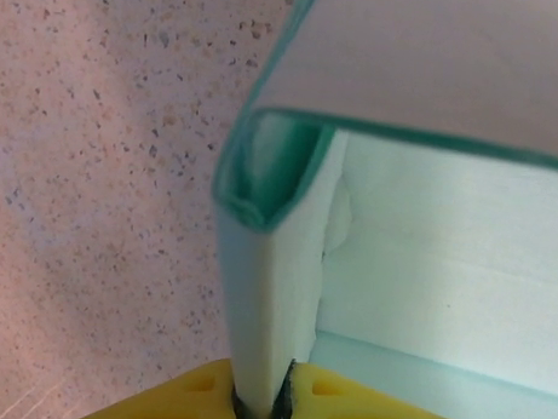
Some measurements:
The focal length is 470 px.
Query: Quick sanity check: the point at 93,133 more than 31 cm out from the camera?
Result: no
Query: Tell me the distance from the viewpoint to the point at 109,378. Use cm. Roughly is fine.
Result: 26 cm
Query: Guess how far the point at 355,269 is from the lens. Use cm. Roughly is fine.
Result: 12 cm
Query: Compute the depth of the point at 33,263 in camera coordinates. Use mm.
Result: 240 mm
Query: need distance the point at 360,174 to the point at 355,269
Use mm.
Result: 28 mm
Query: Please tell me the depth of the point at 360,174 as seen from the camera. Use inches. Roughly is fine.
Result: 4 in
